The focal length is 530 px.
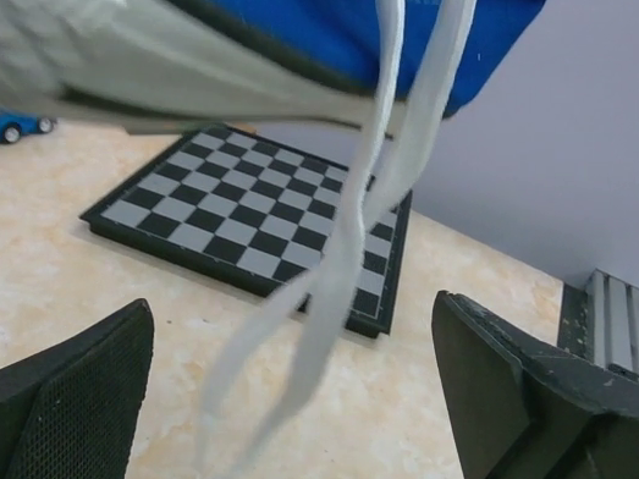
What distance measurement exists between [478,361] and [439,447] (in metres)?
0.35

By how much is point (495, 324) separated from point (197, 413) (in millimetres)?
313

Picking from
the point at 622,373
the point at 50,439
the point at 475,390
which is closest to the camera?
the point at 50,439

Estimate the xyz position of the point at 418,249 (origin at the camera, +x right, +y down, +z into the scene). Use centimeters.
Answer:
(12.3, 1.3, 66.8)

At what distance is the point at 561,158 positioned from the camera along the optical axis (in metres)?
0.69

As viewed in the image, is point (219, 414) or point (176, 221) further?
point (176, 221)

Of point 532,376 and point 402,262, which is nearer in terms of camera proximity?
point 532,376

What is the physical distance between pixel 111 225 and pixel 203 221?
93mm

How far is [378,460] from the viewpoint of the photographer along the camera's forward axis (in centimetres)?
39.9

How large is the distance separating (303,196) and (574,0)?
38.8 centimetres

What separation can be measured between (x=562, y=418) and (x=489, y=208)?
0.71m

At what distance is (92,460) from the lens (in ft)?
0.31

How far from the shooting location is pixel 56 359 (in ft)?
0.30

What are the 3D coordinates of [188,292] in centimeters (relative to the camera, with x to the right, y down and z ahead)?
(-12.3, 5.0, 49.0)

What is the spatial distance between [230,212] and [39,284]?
209 mm

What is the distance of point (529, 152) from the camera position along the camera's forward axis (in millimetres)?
706

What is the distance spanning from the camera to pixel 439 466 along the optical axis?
1.346 feet

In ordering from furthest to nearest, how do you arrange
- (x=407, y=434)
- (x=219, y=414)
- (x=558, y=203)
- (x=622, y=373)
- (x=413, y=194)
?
1. (x=413, y=194)
2. (x=558, y=203)
3. (x=622, y=373)
4. (x=407, y=434)
5. (x=219, y=414)

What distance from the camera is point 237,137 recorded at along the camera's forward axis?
74.1cm

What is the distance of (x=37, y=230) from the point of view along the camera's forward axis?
19.64 inches

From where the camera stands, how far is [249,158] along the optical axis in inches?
27.48

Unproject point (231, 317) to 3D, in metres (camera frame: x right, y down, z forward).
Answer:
(-0.081, 0.071, 0.479)

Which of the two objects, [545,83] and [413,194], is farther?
[413,194]
